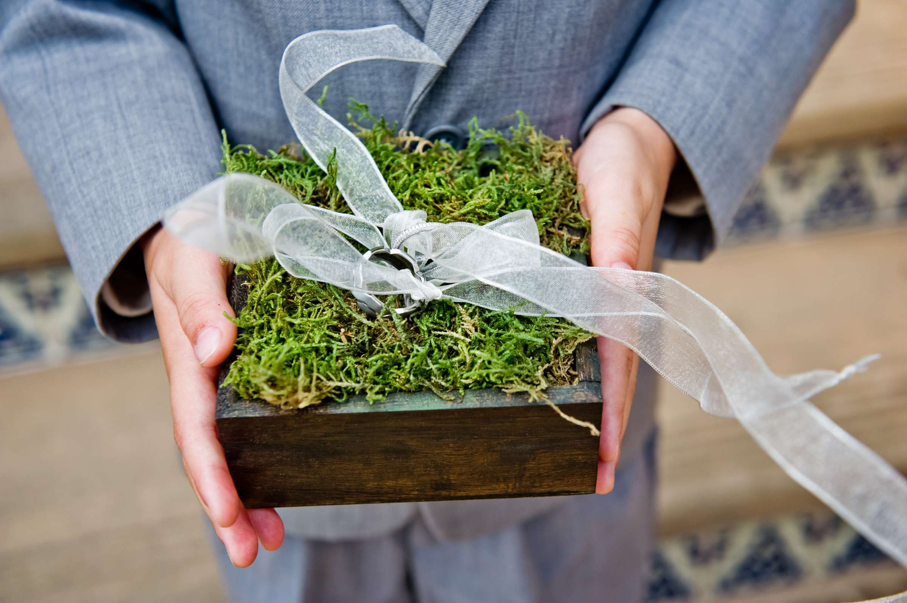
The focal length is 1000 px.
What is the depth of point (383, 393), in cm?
31.0
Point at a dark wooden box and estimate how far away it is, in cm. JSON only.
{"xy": [412, 445], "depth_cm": 31.6}
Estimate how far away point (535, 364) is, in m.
0.313
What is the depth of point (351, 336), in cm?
32.3
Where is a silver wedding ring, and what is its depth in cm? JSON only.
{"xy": [393, 263], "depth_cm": 34.4}
